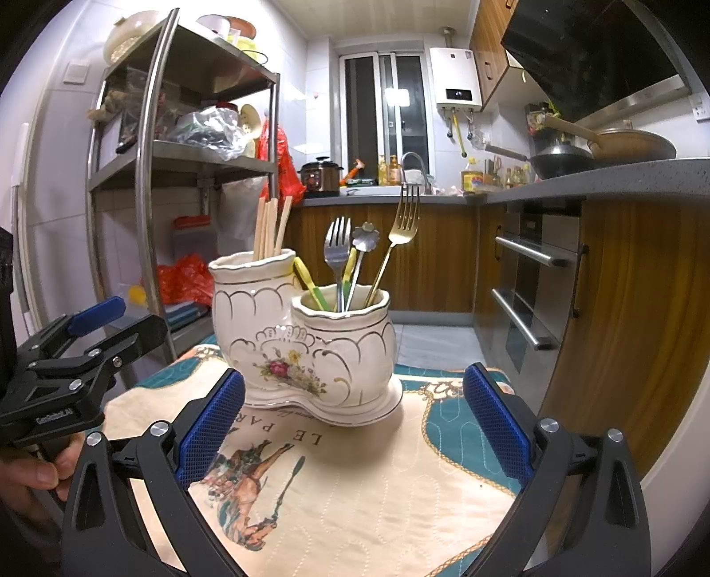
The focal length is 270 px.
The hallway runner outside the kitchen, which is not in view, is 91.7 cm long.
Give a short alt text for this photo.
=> Gripper facing a ceramic utensil holder in a kitchen
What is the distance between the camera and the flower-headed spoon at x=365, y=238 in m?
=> 0.264
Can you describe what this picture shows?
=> A gripper with blue pads faces a white ceramic utensil holder on a cloth-covered table in a kitchen, with a metal shelf rack on the left and a counter with pans on the right.
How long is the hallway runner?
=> The hallway runner is 91.7 cm long.
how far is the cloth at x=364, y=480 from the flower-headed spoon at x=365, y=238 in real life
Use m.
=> 0.215
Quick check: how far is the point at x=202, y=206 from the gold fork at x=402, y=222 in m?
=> 1.022
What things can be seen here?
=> There are forks, a spoon, chopsticks, a ceramic holder, a patterned cloth, a metal rack, red plastic bags, a cooker, pans, bottles and a white water heater.
